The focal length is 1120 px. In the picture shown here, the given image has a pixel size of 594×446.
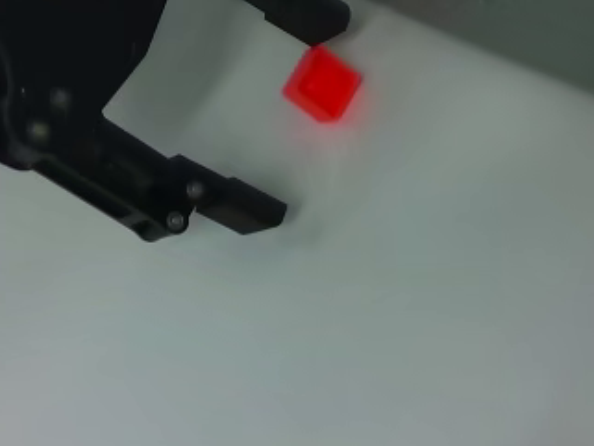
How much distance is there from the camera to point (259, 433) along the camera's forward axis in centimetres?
28.6

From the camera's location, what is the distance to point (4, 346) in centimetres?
33.2

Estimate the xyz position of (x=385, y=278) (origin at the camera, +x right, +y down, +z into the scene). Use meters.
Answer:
(0.023, 0.014, 0.292)

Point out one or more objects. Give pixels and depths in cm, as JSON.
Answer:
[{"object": "block", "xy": [319, 84], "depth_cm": 31.6}]

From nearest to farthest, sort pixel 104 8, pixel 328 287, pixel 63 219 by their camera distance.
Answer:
pixel 104 8 < pixel 328 287 < pixel 63 219

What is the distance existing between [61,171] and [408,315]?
0.314 ft

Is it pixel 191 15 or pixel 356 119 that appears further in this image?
pixel 191 15

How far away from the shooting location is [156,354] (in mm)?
310

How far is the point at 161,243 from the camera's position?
1.067 ft

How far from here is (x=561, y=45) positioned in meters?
0.270

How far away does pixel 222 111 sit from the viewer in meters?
0.339

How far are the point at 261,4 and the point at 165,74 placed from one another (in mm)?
56

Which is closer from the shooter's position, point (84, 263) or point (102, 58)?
point (102, 58)

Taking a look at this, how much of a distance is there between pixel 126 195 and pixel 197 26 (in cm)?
11.5

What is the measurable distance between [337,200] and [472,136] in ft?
0.132

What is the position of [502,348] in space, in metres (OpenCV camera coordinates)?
(0.049, 0.030, 0.271)

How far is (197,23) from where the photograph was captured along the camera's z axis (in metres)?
0.360

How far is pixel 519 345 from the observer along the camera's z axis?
0.270 m
